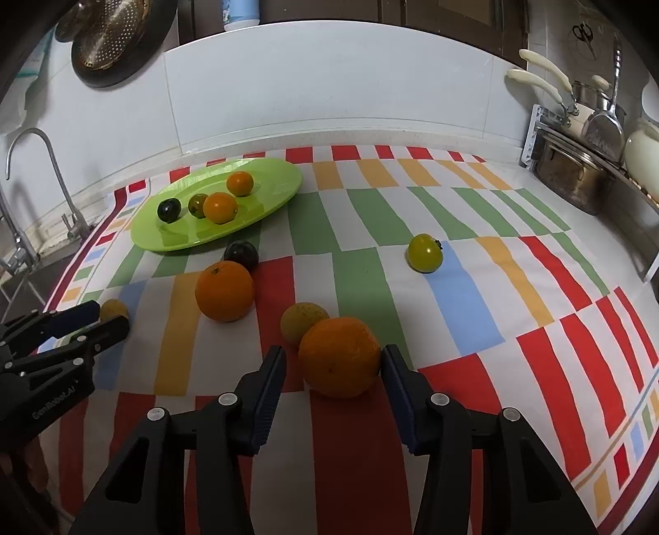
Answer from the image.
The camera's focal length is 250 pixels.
Prompt: What depth does the camera see the spot at <278, 246> at? (Unit: millimeters) Answer in JSON.
Response: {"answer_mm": 211}

Prompt: Between the spot at <362, 411> and the large orange near <224, 290>, what's closest to the camera? Answer in JSON.
Response: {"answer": "spot at <362, 411>"}

Prompt: which is nearer, the spot at <511, 235> or the spot at <406, 287>
Answer in JSON.
Response: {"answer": "spot at <406, 287>"}

